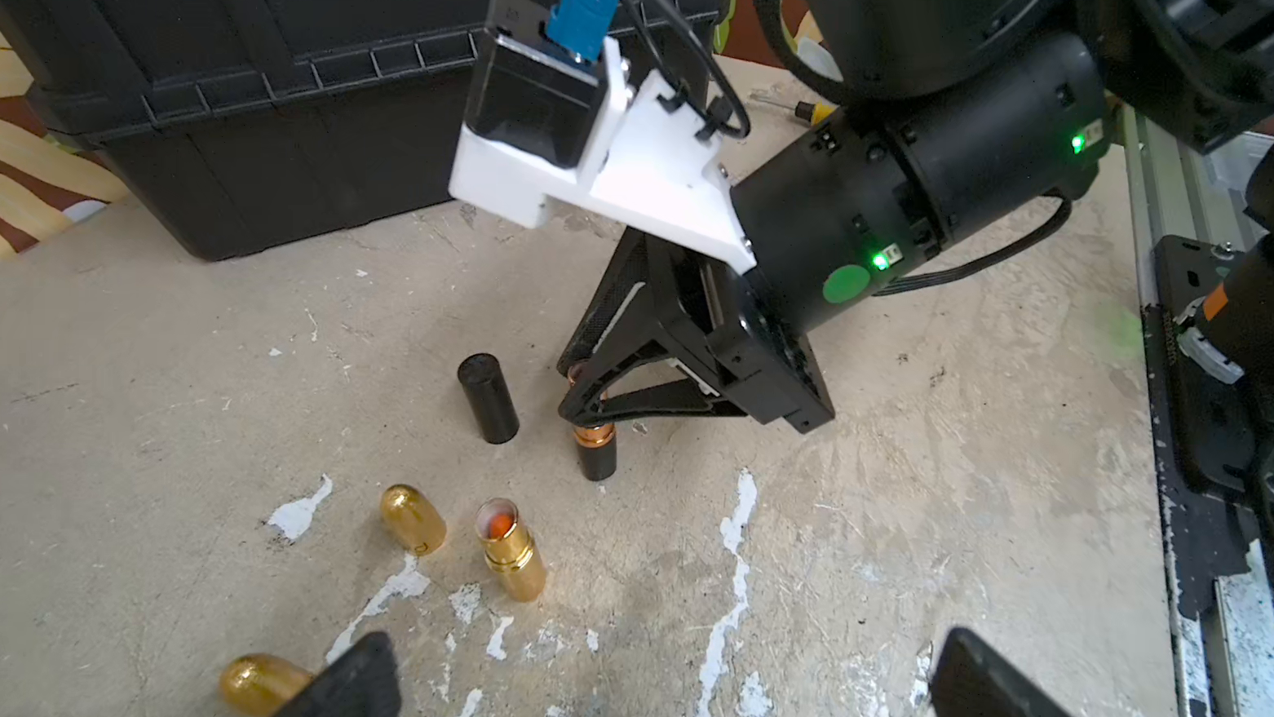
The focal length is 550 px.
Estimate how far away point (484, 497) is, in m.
0.273
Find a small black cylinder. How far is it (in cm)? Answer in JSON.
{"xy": [479, 374], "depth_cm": 26.0}
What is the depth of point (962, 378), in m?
0.321
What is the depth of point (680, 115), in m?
0.161
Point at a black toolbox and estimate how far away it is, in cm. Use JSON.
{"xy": [241, 31], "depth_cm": 29.3}
